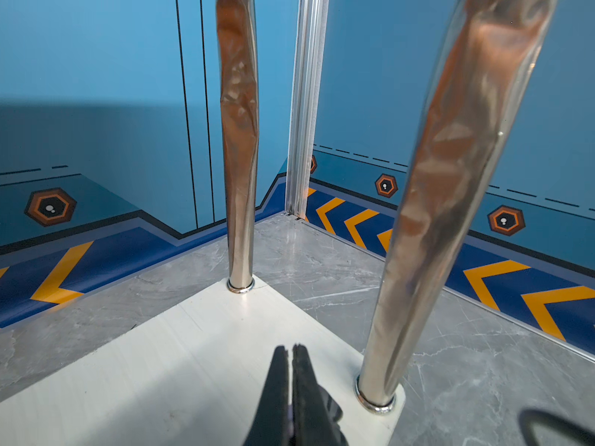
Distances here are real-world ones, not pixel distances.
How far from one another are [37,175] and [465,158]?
41.2 centimetres

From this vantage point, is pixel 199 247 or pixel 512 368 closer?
pixel 512 368

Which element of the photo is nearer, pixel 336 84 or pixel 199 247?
pixel 199 247

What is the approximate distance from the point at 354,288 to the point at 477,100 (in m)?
0.327

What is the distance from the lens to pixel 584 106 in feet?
1.064

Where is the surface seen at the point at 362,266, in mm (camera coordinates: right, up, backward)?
(114, -72, -449)

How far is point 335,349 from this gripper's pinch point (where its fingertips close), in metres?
0.140

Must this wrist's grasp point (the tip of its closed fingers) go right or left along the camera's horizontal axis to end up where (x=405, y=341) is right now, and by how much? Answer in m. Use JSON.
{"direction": "right", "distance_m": 0.067}

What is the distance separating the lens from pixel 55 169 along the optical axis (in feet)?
0.952

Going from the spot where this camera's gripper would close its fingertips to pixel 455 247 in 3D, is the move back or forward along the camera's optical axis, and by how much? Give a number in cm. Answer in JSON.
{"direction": "forward", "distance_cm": 2.8}

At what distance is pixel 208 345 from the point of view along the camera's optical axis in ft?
0.694

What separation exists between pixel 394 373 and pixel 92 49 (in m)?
0.428

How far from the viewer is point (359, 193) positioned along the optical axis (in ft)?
1.831

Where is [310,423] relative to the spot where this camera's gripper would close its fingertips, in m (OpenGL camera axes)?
(0.005, 0.003, 0.034)

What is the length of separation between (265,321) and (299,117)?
1.494ft

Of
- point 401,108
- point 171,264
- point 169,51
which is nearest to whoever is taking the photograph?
point 169,51

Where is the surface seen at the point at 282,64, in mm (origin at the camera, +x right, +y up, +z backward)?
(-32, 304, -508)

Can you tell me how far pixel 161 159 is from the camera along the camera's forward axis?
0.383 m

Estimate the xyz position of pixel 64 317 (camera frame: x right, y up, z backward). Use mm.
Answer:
(-281, -106, -296)

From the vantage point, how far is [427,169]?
119mm

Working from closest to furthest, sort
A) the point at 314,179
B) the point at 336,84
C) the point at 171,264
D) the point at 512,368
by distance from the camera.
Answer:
the point at 512,368, the point at 171,264, the point at 336,84, the point at 314,179

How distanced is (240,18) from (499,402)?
1.331ft

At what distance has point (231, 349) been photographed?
0.211 metres

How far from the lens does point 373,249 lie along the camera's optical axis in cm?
57.7

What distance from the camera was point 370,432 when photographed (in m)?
0.169

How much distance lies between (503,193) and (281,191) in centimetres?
43.9

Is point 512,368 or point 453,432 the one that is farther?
point 512,368
